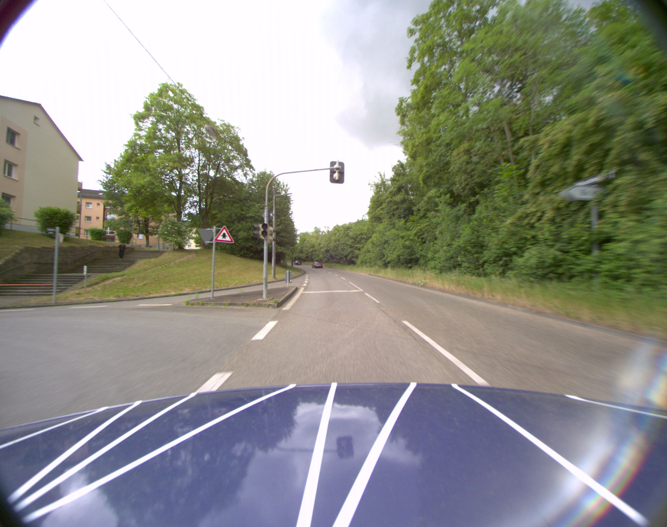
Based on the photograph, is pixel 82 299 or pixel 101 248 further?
pixel 101 248

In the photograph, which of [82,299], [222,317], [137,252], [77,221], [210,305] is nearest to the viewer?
[222,317]

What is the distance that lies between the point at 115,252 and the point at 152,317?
72.1 ft

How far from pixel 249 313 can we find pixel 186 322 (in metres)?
1.86

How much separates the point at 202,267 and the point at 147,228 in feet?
101

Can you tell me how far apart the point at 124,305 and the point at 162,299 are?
210cm

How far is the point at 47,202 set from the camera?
2298 cm

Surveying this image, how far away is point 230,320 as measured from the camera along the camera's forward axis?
286 inches

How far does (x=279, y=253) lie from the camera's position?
3479cm

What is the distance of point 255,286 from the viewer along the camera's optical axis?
1934cm

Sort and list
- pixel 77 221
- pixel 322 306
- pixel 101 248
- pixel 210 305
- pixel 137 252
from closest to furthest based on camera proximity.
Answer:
pixel 322 306 < pixel 210 305 < pixel 77 221 < pixel 101 248 < pixel 137 252

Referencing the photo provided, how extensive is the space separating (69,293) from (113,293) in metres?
2.19

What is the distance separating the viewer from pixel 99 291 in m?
14.3

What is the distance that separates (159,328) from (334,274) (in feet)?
79.4

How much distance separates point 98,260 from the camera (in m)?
20.7

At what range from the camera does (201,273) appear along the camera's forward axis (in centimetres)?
2066

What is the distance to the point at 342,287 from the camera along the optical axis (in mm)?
15868

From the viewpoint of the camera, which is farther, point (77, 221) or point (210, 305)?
point (77, 221)

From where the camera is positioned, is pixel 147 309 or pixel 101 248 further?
pixel 101 248

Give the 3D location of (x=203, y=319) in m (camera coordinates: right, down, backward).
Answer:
(-4.18, 1.69, -7.48)

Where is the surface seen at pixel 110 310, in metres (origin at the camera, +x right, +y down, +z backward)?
(-9.20, 1.83, -9.61)

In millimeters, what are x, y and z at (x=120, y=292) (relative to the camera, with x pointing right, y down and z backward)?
(-12955, 1607, -14177)

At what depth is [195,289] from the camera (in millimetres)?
16581
